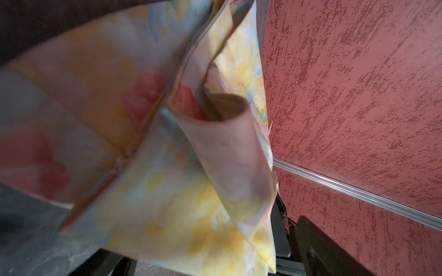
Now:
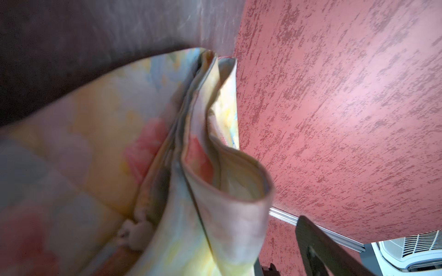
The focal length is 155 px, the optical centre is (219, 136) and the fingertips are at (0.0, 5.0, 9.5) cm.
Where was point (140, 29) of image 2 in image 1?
out of view
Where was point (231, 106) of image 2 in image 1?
[247, 60]
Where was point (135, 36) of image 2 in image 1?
out of view
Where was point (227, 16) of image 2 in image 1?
out of view
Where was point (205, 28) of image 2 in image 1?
out of view
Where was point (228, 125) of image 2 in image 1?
[246, 83]
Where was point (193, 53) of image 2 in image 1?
[202, 2]
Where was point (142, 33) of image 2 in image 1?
out of view
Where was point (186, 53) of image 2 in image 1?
[192, 1]
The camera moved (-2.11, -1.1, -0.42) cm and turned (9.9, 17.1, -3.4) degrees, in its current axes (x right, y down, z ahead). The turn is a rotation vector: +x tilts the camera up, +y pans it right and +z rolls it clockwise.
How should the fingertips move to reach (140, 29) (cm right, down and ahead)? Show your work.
Match in image 1: out of view, so can't triangulate
Depth: about 8.5 cm
Right of the camera: about -4.3 cm
Down from the camera: about -5.5 cm
From the fingertips = (right, down, depth) - fingertips = (-4.3, -5.5, 8.5) - (0.0, 5.0, 9.5) = (-4.3, -10.5, -1.0) cm
Between the fingers? no
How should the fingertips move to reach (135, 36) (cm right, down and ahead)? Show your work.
Match in image 1: out of view, so can't triangulate
Depth: about 8.3 cm
Right of the camera: about -4.5 cm
Down from the camera: about -5.0 cm
From the fingertips = (right, down, depth) - fingertips = (-4.5, -5.0, 8.3) - (0.0, 5.0, 9.5) = (-4.5, -10.0, -1.2) cm
Between the fingers? no
